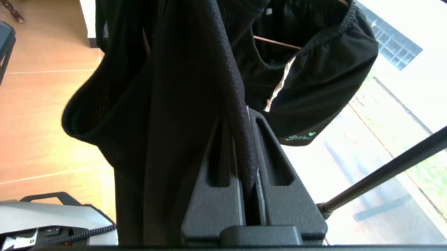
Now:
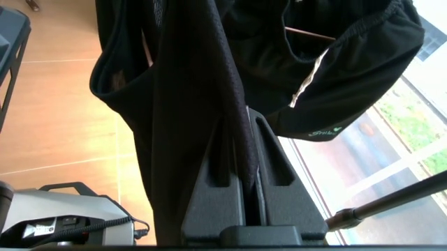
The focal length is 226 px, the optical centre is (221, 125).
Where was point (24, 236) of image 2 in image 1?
[4, 248]
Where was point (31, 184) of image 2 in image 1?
[11, 196]
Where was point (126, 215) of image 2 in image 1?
[110, 223]
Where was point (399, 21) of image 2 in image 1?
[355, 34]
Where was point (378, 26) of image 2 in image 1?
[338, 37]
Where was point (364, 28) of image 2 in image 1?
[325, 40]
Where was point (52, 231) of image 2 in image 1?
[33, 243]
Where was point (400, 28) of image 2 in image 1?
[357, 41]
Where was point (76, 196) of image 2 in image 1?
[59, 206]
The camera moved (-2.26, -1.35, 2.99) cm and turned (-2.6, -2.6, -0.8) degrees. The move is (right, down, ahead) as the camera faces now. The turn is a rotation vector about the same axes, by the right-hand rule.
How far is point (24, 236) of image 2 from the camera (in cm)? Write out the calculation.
Same point in image 1: (4, 248)
Lens distortion: small
Corrected for the turn = (4, 248) rotated by (2.6, 2.6, 0.8) degrees = (26, 228)
Shift in y = 228 - 236 = -8 px, too small to triangulate
Estimated depth ~ 79.0 cm
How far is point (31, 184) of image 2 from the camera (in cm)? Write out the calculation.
Same point in image 1: (11, 196)
Lens distortion: small
Corrected for the turn = (11, 196) rotated by (2.6, 2.6, 0.8) degrees = (31, 180)
Shift in y = 180 - 184 = -4 px, too small to triangulate
Estimated depth ~ 111.3 cm
